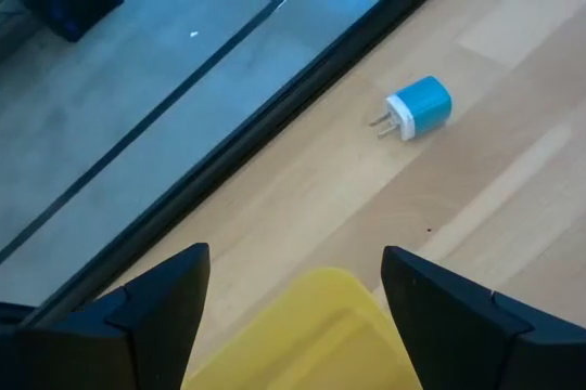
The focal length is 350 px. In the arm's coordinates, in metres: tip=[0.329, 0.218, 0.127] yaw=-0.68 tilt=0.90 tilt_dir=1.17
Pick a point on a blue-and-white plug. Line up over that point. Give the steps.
Blue-and-white plug: pixel (417, 105)
Where the gripper would land: (348, 326)
Offset right in the picture ≈ 0.065 m
Offset up in the picture ≈ 0.131 m
Picture right, in the arm's axes = (cos(yaw), sin(yaw)) = (cos(-0.68), sin(-0.68)) = (0.778, -0.629)
Picture up, in the arm's axes = (-sin(yaw), cos(yaw)) = (0.629, 0.778)
Move = offset right × picture right + offset up × picture up = 0.065 × (0.778, -0.629) + 0.131 × (0.629, 0.778) = (0.133, 0.061) m
New position = tip + move = (0.329, 0.218) + (0.133, 0.061) = (0.462, 0.279) m
Distance to move = √(0.133² + 0.061²) = 0.146 m
Lined up before the move (within 0.02 m)? 0.146 ≥ 0.02, so no
